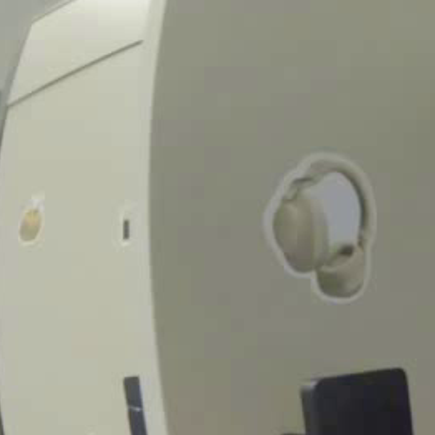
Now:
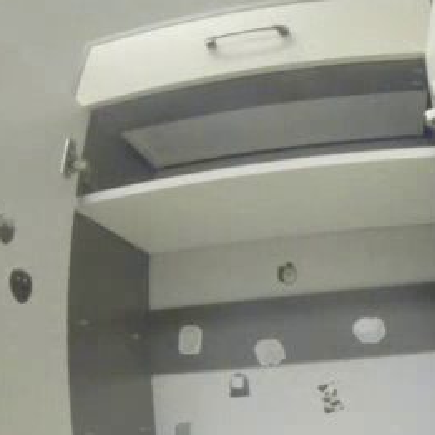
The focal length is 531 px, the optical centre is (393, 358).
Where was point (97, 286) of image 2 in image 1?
hidden
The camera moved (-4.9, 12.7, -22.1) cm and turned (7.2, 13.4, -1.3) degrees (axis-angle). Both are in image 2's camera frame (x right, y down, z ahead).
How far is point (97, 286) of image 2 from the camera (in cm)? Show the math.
In image 1: hidden, so can't triangulate
Estimated depth ≈ 65.8 cm
